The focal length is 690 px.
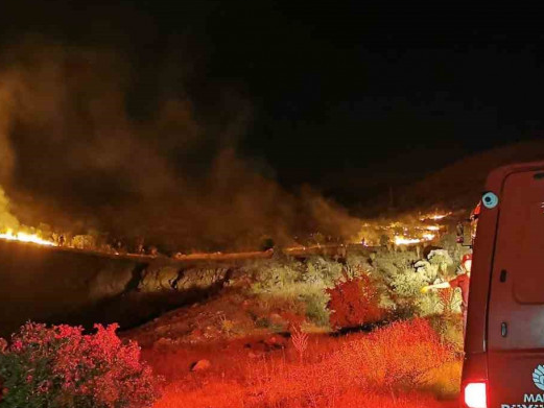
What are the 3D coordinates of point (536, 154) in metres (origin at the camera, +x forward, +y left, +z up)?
(47.05, -18.26, 3.41)

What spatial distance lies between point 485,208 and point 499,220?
0.12 m

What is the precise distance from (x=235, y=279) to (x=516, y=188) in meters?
17.6

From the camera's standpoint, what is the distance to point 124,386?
5.73m

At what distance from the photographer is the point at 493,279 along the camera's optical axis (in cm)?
393

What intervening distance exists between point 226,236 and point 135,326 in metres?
12.4

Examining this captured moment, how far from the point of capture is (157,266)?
24842 mm

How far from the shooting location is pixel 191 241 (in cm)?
3060

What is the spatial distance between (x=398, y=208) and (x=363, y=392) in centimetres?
3148

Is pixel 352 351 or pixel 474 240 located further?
pixel 352 351

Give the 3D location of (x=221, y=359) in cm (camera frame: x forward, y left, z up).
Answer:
(1296, 94, -293)

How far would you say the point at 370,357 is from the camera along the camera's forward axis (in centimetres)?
1002

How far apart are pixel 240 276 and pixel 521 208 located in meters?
17.7

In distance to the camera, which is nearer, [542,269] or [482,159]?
[542,269]

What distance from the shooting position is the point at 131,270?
2535 centimetres

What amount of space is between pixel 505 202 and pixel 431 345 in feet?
23.0

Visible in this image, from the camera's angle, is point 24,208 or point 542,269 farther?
point 24,208

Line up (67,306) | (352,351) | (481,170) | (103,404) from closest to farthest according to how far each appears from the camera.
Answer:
(103,404) → (352,351) → (67,306) → (481,170)

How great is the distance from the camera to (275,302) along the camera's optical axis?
715 inches

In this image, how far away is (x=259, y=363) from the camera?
11.7m

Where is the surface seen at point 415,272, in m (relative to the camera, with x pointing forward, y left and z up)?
(16.81, -3.53, -1.70)

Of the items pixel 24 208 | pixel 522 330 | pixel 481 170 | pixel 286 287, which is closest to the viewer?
pixel 522 330

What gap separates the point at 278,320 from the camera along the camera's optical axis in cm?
1672
